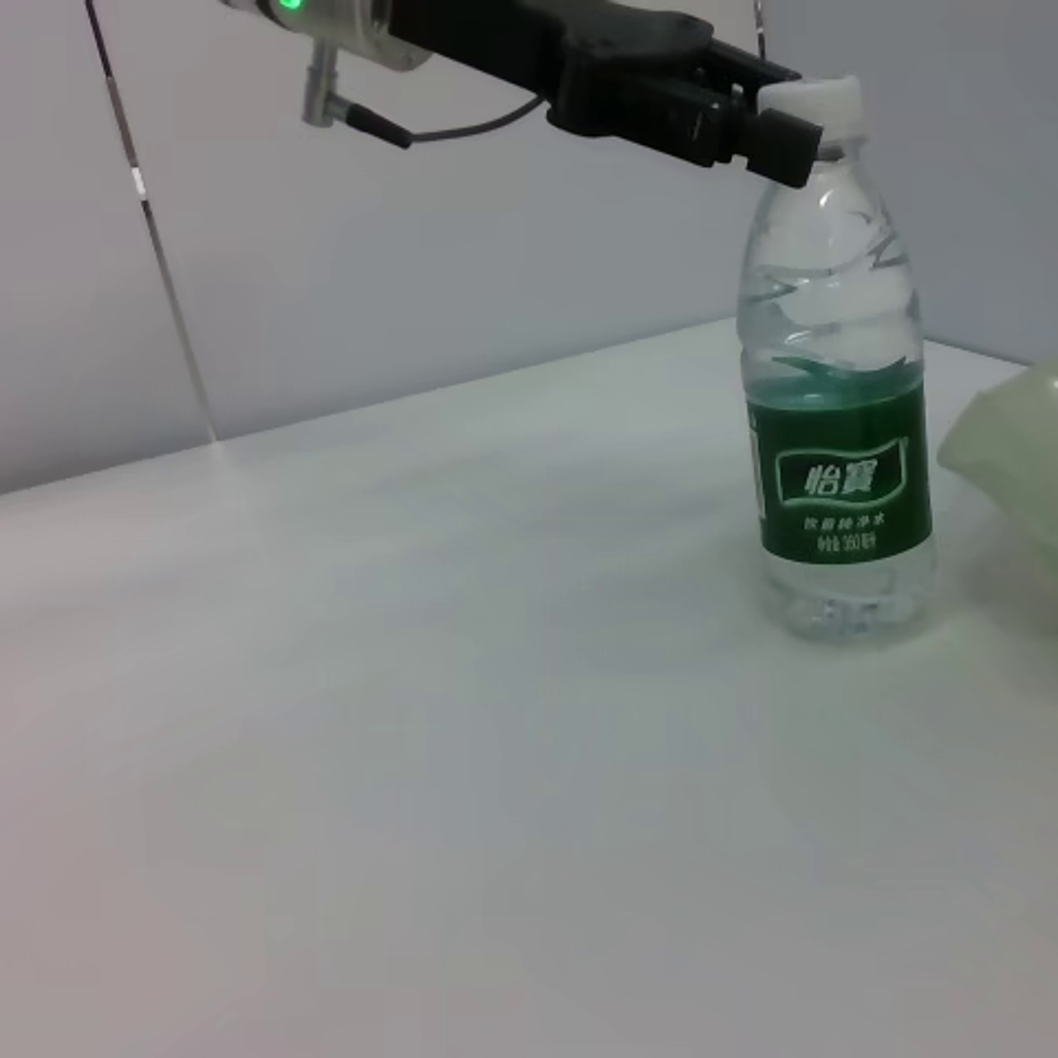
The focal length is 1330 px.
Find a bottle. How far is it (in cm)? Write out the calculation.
Pixel: (829, 309)
Endpoints: (807, 83), (859, 638)
Apparent span = √((859 - 807)² + (638 - 83)²) = 557 px
Physical span ≈ 17.9 cm
Distance from the camera = focal length · physical span / apparent span = 1330 · 17.9 / 557 = 42.7 cm
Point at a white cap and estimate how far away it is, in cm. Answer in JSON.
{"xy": [829, 104], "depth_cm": 39.5}
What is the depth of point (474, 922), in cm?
34.4
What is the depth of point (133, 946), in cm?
35.4
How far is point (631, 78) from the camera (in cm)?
39.2
